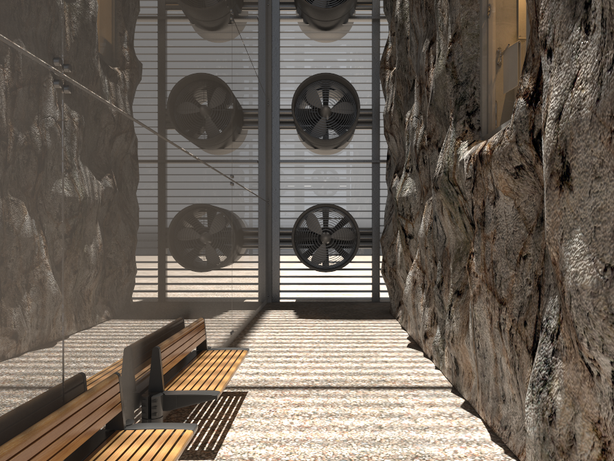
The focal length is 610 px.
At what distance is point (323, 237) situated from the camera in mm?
14361

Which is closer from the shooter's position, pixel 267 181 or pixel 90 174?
pixel 90 174

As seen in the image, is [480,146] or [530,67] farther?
[480,146]

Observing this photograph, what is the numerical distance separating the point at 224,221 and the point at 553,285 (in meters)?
5.64

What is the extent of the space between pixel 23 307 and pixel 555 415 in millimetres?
2903

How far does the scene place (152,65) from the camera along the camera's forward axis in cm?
513

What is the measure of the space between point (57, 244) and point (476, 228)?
136 inches

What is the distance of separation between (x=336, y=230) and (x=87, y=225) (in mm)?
11777

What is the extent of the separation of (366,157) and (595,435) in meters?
12.8

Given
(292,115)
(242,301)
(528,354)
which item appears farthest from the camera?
(292,115)

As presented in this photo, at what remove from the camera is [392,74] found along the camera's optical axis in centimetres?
1250

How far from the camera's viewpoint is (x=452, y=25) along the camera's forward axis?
6.33 metres

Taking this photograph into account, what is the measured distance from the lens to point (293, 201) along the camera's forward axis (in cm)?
1572

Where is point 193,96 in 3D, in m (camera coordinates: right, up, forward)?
(-1.23, 1.46, 6.70)

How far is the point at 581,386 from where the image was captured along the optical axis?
129 inches

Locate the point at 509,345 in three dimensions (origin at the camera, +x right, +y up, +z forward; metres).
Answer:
(1.54, -0.87, 4.57)

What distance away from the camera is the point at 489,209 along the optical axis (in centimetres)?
493

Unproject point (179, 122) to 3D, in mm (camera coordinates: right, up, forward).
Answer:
(-1253, 1055, 6036)

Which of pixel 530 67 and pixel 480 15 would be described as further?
pixel 480 15

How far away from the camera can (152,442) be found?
3589 mm

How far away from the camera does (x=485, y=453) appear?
4584mm

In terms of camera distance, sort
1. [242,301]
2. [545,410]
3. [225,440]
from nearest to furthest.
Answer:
[545,410] → [225,440] → [242,301]

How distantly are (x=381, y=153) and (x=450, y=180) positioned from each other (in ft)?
31.6
